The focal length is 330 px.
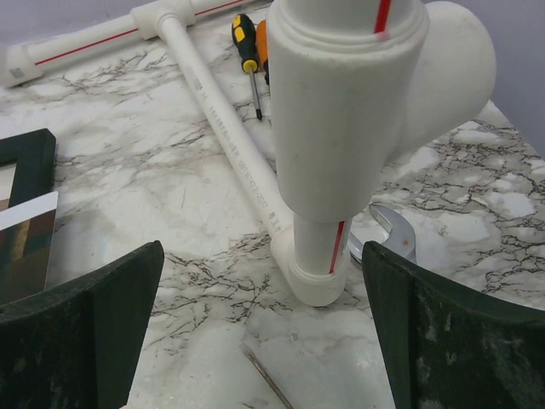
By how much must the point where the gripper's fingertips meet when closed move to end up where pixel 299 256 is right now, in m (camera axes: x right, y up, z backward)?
(0.017, -0.004, -0.011)

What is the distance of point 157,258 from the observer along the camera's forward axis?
5.73 inches

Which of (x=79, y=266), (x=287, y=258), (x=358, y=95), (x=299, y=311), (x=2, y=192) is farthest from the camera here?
(x=2, y=192)

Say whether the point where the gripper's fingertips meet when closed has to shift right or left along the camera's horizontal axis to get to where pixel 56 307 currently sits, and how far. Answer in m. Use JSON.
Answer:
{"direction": "left", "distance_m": 0.047}

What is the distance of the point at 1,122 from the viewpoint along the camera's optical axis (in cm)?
33.6

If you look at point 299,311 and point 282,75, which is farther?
point 299,311

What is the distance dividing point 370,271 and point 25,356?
115 mm

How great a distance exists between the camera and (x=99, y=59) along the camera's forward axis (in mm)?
385

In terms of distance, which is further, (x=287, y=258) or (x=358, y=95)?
(x=287, y=258)

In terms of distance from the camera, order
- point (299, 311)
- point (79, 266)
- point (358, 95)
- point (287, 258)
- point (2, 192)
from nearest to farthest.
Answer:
point (358, 95) → point (287, 258) → point (299, 311) → point (79, 266) → point (2, 192)

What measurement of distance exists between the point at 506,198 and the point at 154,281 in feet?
0.801

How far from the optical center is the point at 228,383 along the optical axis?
0.189 m

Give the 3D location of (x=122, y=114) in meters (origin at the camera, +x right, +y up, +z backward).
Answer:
(-0.151, 0.091, -0.327)

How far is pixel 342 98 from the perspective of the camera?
69 millimetres

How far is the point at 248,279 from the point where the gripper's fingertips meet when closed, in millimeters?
80

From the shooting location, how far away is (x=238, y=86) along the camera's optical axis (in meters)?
0.334

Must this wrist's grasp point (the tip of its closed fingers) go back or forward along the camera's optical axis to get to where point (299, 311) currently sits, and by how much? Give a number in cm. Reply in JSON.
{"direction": "forward", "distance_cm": 5.9}

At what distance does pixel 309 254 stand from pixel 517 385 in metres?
0.095

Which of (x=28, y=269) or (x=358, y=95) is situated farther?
(x=28, y=269)

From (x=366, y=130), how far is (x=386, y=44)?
0.021 m

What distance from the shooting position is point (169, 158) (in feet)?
0.948

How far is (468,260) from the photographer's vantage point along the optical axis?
21.7cm

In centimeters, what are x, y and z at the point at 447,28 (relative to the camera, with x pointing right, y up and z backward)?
(4.2, 4.3, -8.0)

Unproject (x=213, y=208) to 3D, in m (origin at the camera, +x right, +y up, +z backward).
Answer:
(-0.047, -0.001, -0.256)

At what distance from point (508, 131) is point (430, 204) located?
10.7 cm

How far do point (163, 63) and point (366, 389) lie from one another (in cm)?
36.6

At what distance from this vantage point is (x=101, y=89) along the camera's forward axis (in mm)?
352
